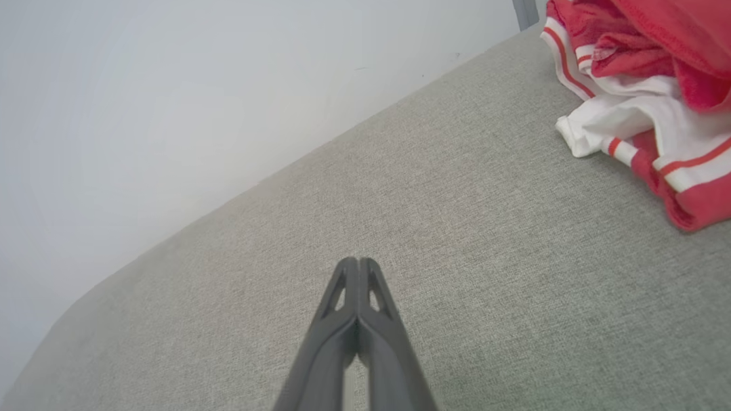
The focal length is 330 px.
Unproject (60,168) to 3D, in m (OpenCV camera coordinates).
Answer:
(-0.536, -0.065, 0.557)

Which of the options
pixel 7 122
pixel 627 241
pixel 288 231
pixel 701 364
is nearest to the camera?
pixel 701 364

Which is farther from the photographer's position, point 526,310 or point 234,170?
point 234,170

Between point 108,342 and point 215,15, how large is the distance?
0.46m

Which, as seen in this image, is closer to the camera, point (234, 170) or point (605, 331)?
point (605, 331)

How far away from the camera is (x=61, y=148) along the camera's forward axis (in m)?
0.54

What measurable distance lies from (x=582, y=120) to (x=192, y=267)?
1.236 feet

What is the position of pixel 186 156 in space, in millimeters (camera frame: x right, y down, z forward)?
(-326, -88, 599)

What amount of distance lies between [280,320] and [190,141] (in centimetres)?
47.8

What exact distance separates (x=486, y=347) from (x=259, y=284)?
0.591ft

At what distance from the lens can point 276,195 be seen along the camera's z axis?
0.38 m

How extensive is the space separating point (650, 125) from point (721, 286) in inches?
3.19

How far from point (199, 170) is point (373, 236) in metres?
0.50

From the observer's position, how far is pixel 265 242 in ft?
1.01

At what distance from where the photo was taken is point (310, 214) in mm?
301

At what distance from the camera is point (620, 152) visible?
174mm

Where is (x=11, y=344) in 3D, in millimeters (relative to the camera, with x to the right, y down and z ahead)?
(-844, 333, 727)

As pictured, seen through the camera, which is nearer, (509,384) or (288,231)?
(509,384)

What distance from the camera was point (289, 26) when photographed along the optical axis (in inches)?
20.12

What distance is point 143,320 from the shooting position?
0.34m

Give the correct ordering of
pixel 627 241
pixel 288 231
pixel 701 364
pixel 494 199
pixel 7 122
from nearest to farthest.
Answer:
pixel 701 364, pixel 627 241, pixel 494 199, pixel 288 231, pixel 7 122

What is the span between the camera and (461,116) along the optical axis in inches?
11.62

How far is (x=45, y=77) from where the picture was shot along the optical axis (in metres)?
0.48
